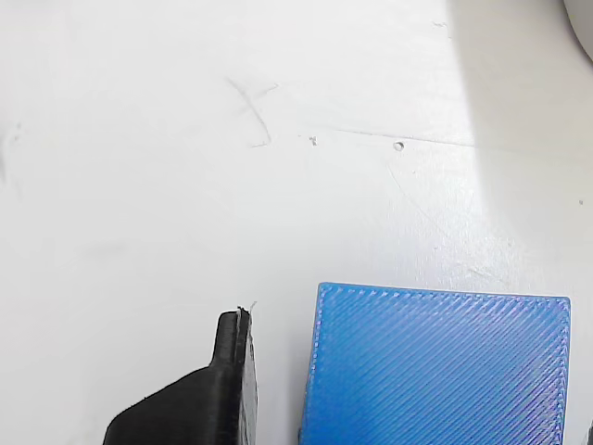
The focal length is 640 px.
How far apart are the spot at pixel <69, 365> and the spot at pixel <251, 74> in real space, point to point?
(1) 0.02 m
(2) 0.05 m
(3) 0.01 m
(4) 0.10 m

4

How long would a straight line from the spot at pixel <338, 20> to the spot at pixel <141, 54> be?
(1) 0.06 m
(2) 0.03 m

1

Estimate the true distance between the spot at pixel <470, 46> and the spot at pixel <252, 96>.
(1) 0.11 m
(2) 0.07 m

2

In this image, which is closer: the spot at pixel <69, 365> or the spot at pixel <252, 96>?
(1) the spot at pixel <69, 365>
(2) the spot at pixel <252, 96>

1

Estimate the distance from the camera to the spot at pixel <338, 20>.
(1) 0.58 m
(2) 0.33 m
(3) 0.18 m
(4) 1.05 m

3

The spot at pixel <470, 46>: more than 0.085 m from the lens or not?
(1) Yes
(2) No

1

